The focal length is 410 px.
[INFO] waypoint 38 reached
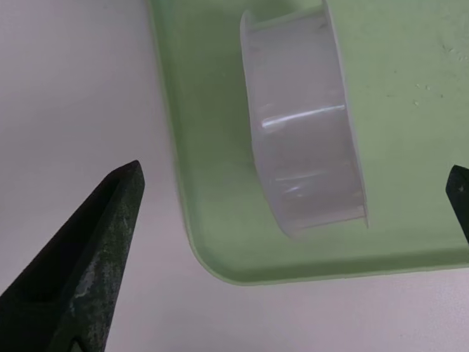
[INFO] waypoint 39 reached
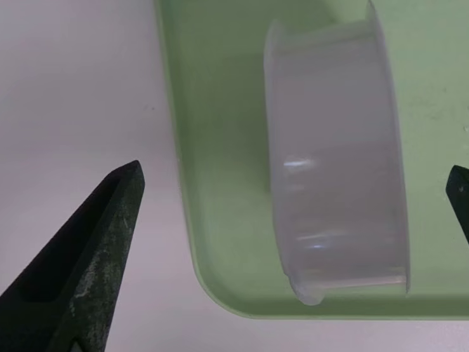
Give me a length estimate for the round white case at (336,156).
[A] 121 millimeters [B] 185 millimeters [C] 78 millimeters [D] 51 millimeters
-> [C] 78 millimeters
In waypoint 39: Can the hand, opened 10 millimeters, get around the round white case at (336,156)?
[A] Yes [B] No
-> [B] No
